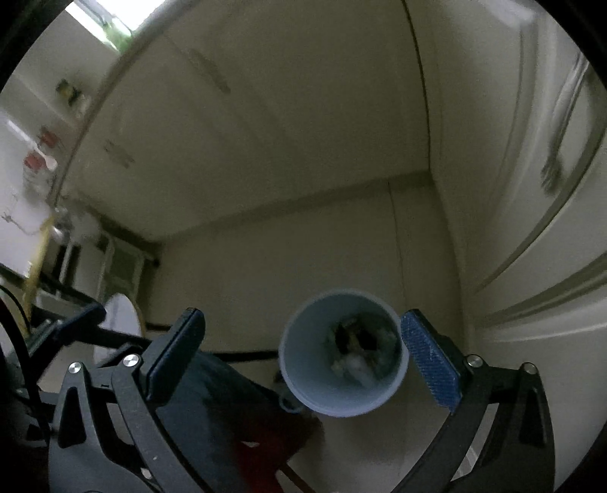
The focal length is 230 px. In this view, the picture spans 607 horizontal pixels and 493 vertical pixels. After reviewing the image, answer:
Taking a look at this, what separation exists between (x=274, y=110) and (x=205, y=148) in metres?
0.243

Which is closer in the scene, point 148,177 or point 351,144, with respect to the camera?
point 351,144

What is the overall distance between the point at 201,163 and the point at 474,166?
715 millimetres

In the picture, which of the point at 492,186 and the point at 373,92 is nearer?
the point at 492,186

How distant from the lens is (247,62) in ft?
1.216

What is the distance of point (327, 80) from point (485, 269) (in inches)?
20.20

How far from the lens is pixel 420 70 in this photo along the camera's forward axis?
35.7cm

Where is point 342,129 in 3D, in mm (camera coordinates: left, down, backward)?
(-110, -302, -551)

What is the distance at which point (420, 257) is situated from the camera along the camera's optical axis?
625mm

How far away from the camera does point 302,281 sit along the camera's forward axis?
76.7 centimetres

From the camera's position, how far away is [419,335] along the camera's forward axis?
0.083 meters

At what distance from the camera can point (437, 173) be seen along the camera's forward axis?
57.1 cm

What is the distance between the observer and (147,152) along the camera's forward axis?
57.9 cm

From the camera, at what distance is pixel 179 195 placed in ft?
2.612

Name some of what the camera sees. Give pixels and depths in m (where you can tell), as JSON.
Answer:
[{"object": "bin", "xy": [299, 379], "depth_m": 0.412}, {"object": "wrappers", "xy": [360, 354]}]

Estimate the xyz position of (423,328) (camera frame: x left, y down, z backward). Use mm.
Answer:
(-51, 34, -83)

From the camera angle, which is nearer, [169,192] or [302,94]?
[302,94]

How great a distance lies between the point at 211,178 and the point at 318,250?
1.430ft
